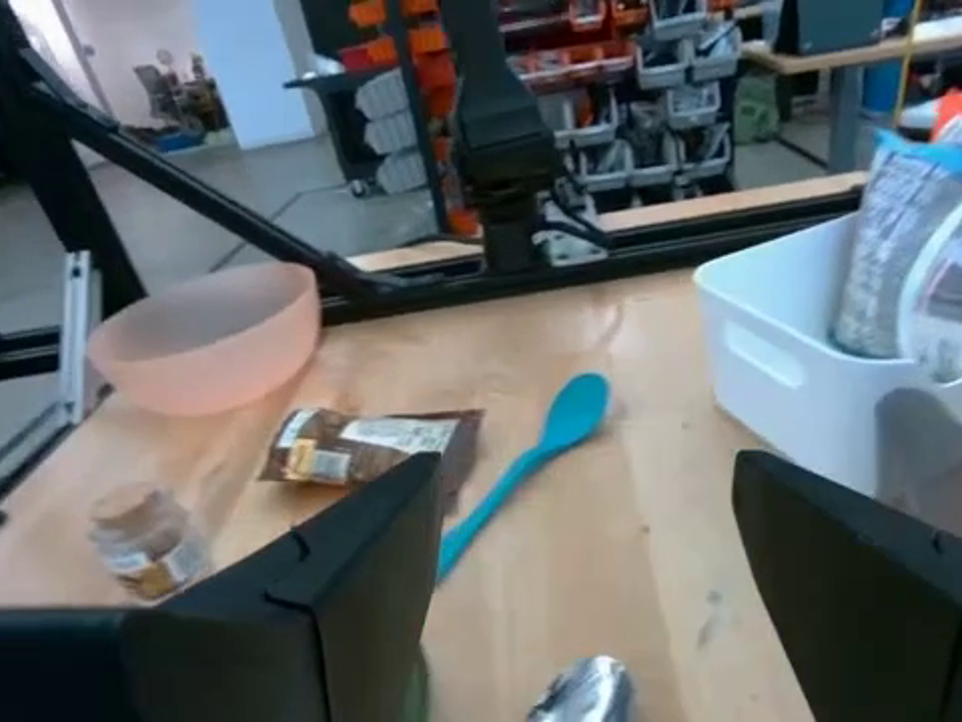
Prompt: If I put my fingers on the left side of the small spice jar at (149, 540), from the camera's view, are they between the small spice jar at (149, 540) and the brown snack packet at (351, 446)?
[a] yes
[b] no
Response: [b] no

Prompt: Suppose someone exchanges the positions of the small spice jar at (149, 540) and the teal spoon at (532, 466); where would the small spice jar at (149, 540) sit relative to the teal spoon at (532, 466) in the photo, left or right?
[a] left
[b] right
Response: [b] right

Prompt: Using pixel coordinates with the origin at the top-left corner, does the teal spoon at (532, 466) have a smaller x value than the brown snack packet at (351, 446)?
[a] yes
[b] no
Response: [b] no

